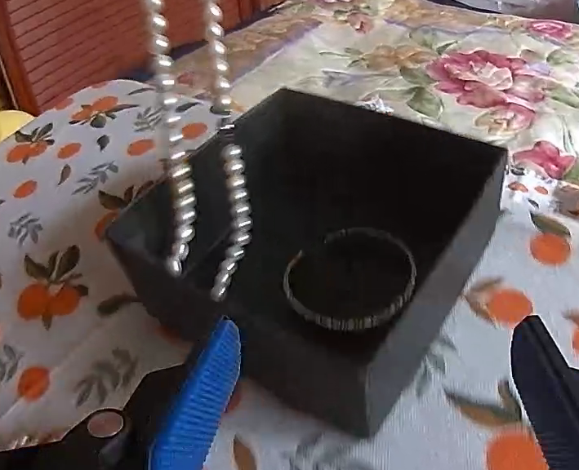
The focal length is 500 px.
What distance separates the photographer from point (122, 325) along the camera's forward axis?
0.236 metres

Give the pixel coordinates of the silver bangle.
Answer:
(350, 278)

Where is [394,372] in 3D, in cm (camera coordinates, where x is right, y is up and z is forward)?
(3.4, -4.6, 16.1)

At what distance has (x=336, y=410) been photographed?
168 mm

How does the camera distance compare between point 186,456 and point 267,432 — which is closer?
point 186,456

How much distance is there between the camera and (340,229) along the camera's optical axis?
25.3 centimetres

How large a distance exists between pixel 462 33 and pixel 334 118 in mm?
1035

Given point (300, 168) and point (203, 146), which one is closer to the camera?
point (203, 146)

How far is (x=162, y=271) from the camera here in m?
0.180

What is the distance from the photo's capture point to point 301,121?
262mm

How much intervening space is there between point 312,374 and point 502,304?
10.5cm

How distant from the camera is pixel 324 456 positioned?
0.177m

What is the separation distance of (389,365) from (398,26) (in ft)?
3.880

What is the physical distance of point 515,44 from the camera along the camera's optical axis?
1.037 meters

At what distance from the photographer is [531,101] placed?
0.847 m

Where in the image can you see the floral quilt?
(542, 82)

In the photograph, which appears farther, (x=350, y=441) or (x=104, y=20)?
(x=104, y=20)

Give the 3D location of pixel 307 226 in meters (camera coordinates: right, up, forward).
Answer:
(0.009, 0.004, 0.259)

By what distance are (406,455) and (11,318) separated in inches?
8.44
